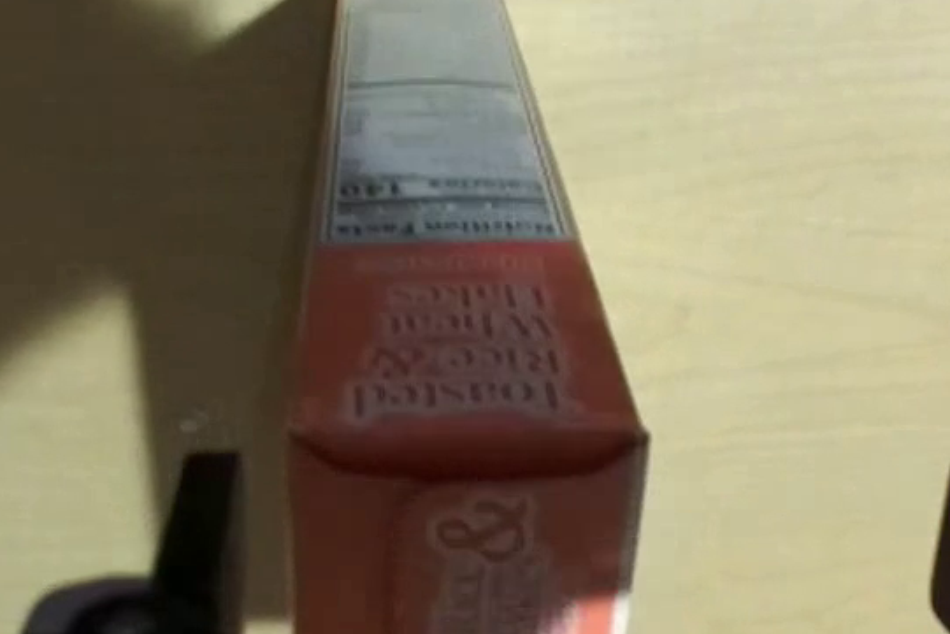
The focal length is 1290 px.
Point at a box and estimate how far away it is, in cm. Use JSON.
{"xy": [466, 457], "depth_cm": 17.4}
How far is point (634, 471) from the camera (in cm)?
17.8
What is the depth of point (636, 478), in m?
0.179
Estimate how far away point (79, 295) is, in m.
0.471
